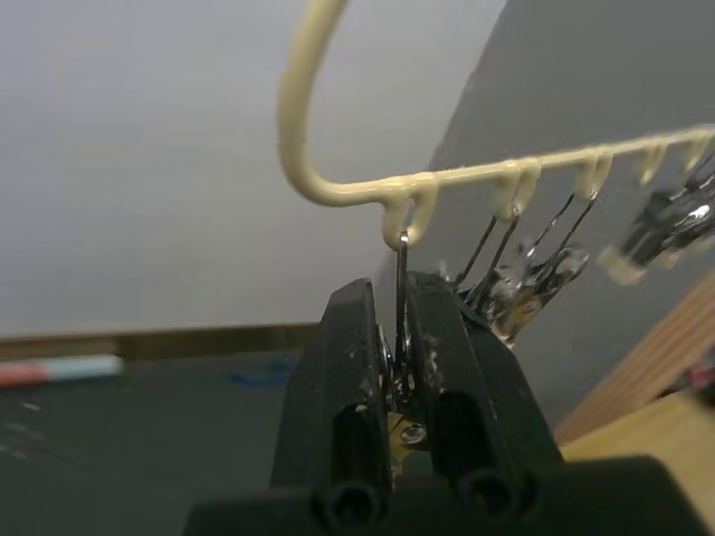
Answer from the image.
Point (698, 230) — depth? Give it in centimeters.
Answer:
Looks like 19.5 centimeters.
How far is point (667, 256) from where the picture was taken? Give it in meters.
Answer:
I'd estimate 0.203 meters.
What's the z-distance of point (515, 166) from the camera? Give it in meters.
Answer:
Approximately 0.132 meters.
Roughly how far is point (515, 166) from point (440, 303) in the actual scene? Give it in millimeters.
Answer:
That's roughly 69 millimeters.
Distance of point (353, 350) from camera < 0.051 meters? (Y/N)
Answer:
N.
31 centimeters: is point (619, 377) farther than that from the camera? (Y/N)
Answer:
Y.
